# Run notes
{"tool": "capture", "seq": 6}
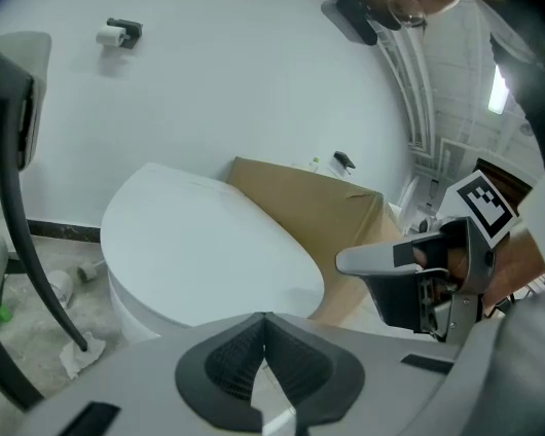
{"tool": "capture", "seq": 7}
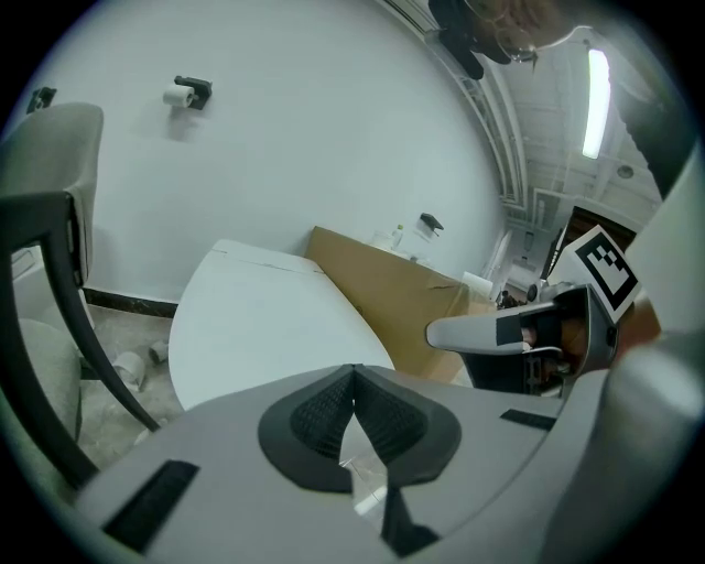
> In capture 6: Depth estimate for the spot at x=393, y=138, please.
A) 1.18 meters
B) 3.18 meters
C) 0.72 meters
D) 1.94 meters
D
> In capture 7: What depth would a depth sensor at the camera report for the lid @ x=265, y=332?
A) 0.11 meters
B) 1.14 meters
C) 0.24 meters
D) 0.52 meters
C
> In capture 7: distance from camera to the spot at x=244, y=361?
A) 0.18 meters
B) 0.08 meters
A
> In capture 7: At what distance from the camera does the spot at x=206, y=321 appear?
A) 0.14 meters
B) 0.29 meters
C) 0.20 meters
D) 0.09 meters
C
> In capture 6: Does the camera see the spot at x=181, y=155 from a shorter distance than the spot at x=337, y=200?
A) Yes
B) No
B
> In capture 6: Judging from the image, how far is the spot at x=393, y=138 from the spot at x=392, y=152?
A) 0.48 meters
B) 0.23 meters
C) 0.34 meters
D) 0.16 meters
B
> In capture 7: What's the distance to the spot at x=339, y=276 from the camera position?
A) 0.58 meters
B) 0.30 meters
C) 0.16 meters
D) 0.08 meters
A
